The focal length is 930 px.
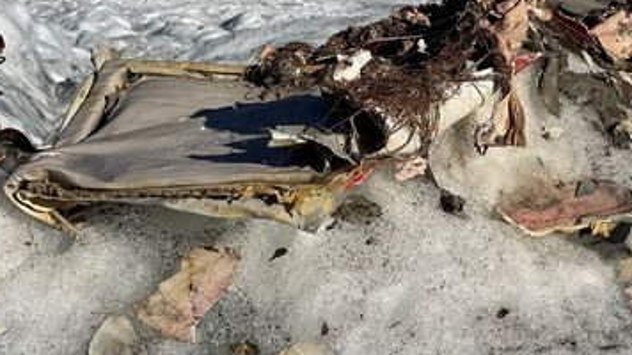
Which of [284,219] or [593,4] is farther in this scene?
[593,4]

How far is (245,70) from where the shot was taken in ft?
13.5

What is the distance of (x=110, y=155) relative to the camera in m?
3.10

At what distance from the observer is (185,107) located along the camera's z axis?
3.69 metres

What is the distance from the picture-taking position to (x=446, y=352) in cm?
260

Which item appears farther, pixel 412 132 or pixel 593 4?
pixel 593 4

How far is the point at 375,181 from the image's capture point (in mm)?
3084

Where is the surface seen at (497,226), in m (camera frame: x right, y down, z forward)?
(0.60, 0.16, 3.02)

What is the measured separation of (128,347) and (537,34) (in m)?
2.05

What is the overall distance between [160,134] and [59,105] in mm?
2119

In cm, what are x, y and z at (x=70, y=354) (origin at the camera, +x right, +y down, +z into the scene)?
(-69, 50, 270)

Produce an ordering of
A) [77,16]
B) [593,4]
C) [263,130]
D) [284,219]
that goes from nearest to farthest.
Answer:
[284,219] → [263,130] → [593,4] → [77,16]

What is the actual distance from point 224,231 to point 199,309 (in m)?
0.29

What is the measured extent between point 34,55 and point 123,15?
183cm

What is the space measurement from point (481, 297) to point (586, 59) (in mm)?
1519

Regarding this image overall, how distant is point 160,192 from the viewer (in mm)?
2747

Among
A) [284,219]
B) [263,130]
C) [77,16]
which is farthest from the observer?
[77,16]

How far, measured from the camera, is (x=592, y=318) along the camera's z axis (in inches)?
108

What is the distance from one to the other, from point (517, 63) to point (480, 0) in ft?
0.98

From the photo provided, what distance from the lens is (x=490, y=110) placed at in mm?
3273

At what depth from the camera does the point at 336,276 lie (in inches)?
111

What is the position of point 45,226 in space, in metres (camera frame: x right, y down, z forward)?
(-0.85, 0.15, 2.99)

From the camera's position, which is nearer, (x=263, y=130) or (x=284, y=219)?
(x=284, y=219)
